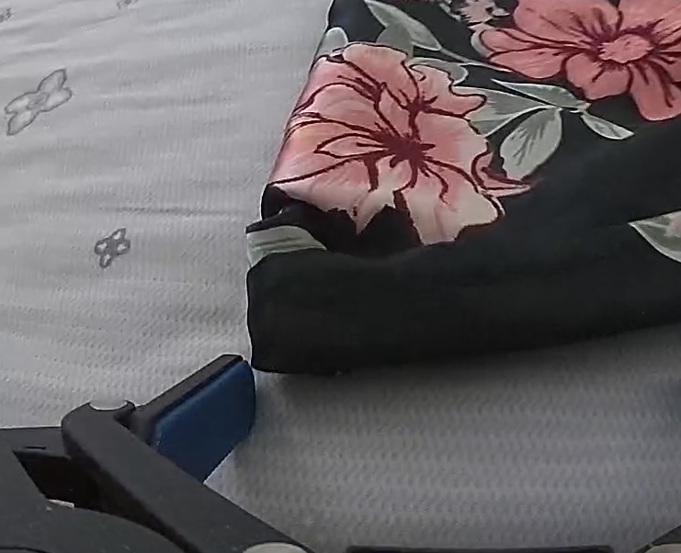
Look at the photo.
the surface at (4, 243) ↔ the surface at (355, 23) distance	151 millimetres.
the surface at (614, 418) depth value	151 millimetres.
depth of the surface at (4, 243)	231 millimetres.
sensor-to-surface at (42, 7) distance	348 millimetres.
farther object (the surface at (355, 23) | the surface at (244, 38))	The surface at (244, 38).
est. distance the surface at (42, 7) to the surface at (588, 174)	321 millimetres.
